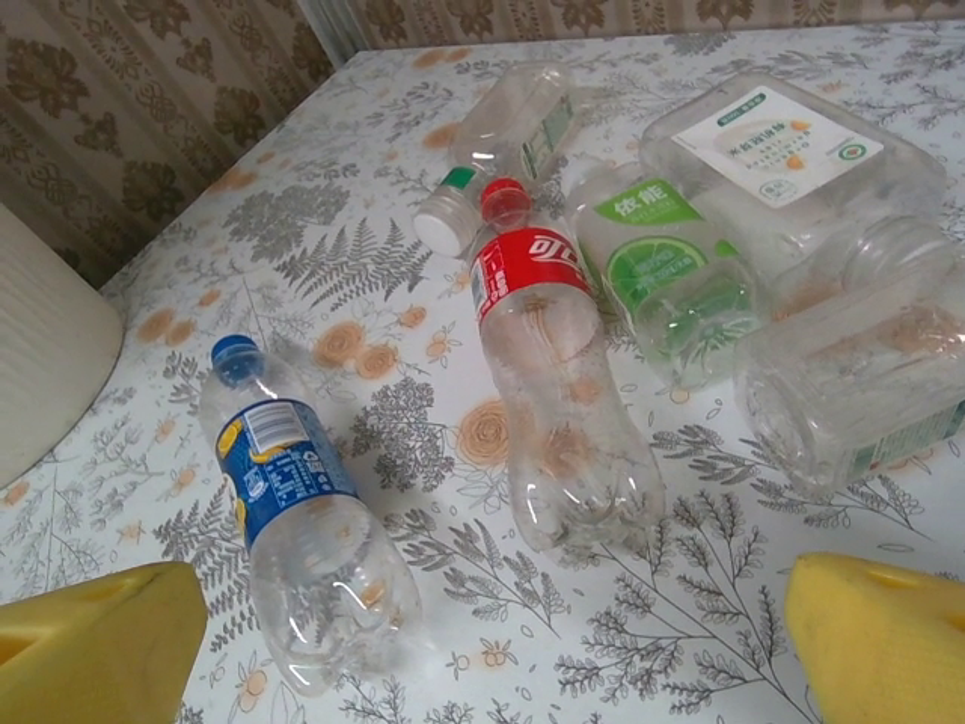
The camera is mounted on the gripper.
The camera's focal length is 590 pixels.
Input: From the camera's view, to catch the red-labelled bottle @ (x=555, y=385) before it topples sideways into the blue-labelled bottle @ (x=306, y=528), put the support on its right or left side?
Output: Left
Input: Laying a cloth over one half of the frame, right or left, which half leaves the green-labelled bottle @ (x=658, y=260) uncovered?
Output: Left
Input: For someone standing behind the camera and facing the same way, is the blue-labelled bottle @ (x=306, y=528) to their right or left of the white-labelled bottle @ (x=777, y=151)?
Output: Left
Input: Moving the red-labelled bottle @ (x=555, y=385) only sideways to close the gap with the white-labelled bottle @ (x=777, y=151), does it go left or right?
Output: Right
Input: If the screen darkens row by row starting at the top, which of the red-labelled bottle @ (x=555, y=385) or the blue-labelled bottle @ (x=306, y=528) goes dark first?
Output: The red-labelled bottle
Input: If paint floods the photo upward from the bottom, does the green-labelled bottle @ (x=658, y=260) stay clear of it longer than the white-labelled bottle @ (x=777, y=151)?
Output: No
